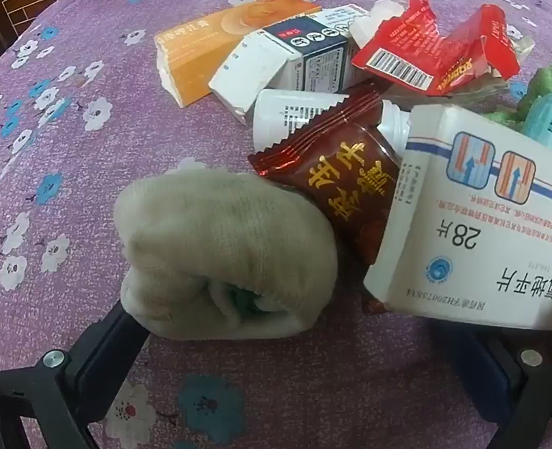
Question: Find the distance between the spot at pixel (48, 190) and the camera.
Answer: 14.4 cm from the camera.

Question: Find the distance between the spot at pixel (75, 68) and the camera.
Answer: 19.8 cm from the camera.

Question: Find the distance between the spot at pixel (497, 278) and the camera.
Answer: 6.4 cm from the camera.

